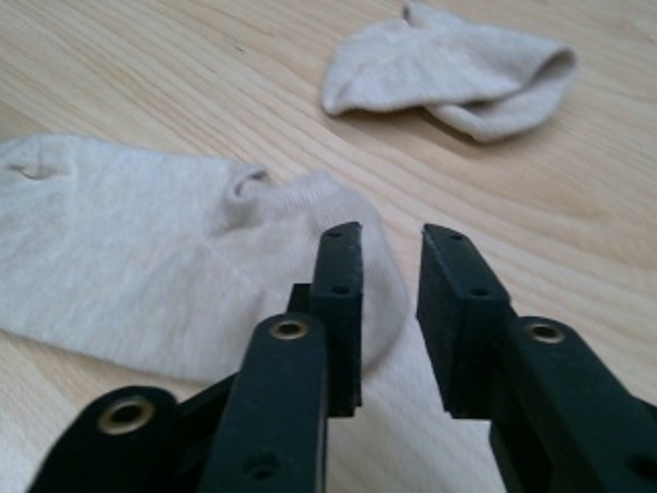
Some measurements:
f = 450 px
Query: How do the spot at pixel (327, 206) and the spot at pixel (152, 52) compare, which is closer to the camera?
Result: the spot at pixel (327, 206)
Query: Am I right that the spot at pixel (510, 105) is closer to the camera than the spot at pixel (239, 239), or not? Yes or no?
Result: no
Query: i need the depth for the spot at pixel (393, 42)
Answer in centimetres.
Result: 21.6 cm
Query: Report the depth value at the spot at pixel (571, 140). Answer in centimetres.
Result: 19.9 cm
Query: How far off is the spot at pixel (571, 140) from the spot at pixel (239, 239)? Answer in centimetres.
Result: 15.7 cm
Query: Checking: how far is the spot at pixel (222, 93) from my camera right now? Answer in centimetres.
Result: 20.2 cm
